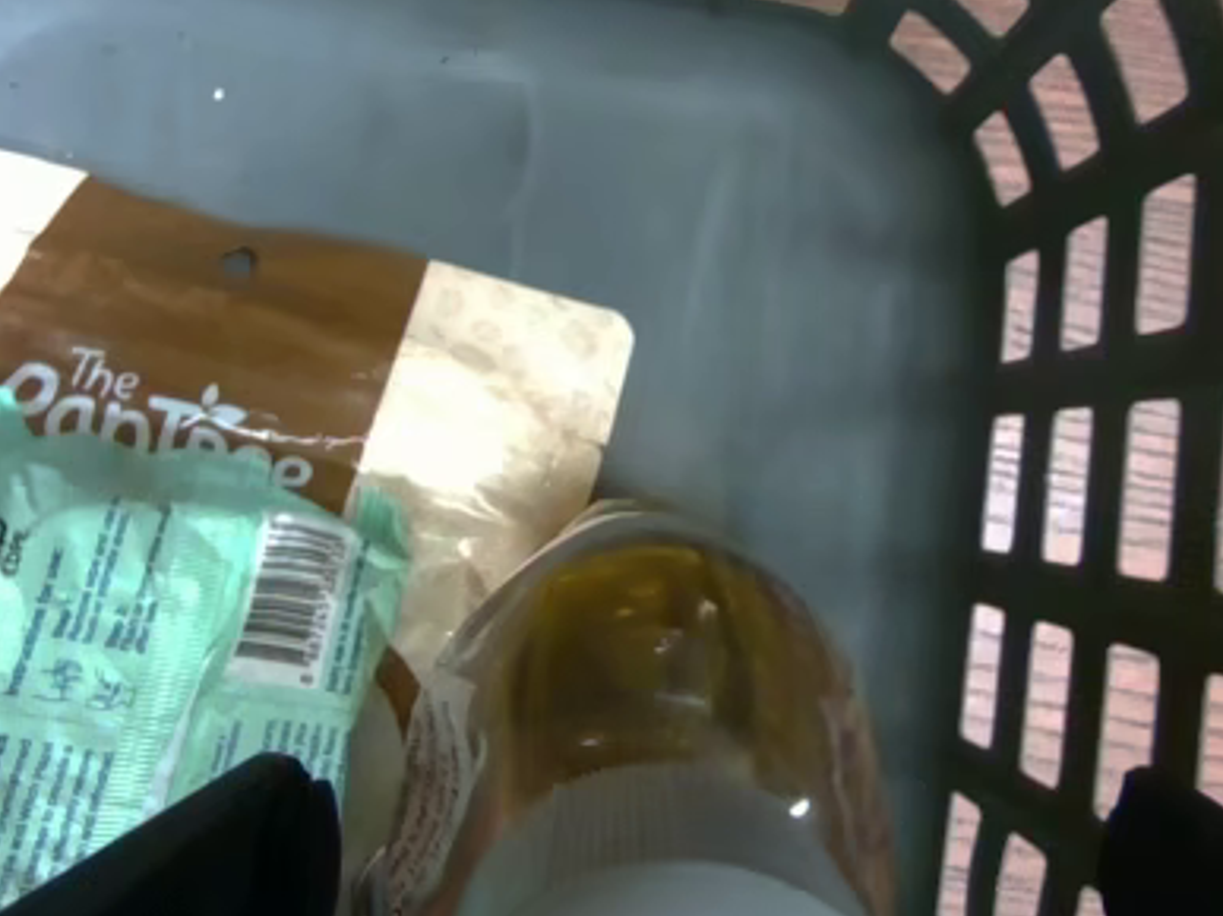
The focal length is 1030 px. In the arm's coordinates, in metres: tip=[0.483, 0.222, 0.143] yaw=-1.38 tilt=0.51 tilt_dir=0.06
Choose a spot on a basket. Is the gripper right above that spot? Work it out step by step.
Basket: pixel (1123, 206)
Going straight down, the gripper lands at: (697, 814)
Gap right in the image ≈ 0.071 m
Gap up in the image ≈ 0.077 m
Image right, in the arm's axes = (cos(yaw), sin(yaw)) = (cos(-1.38), sin(-1.38)) = (0.190, -0.982)
Image up, in the arm's axes = (-sin(yaw), cos(yaw)) = (0.982, 0.190)
Move = gap right * image right + gap up * image up = 0.071 * (0.190, -0.982) + 0.077 * (0.982, 0.190) = (0.089, -0.055) m
Goal = tip + move = (0.483, 0.222) + (0.089, -0.055) = (0.572, 0.167) m
Length of the move = sqrt(0.089^2 + (-0.055)^2) = 0.105 m
Lined up (within 0.02 m)? 0.105 >= 0.02, so no
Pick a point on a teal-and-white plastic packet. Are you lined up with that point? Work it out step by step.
Teal-and-white plastic packet: pixel (146, 623)
Going straight down, the gripper lands at: (697, 814)
Gap right in the image ≈ -0.084 m
Gap up in the image ≈ 0.009 m
Image right, in the arm's axes = (cos(yaw), sin(yaw)) = (cos(-1.38), sin(-1.38)) = (0.190, -0.982)
Image up, in the arm's axes = (-sin(yaw), cos(yaw)) = (0.982, 0.190)
Move = gap right * image right + gap up * image up = -0.084 * (0.190, -0.982) + 0.009 * (0.982, 0.190) = (-0.007, 0.084) m
Goal = tip + move = (0.483, 0.222) + (-0.007, 0.084) = (0.476, 0.306) m
Length of the move = sqrt((-0.007)^2 + 0.084^2) = 0.084 m
Lined up (within 0.02 m)? 0.084 >= 0.02, so no
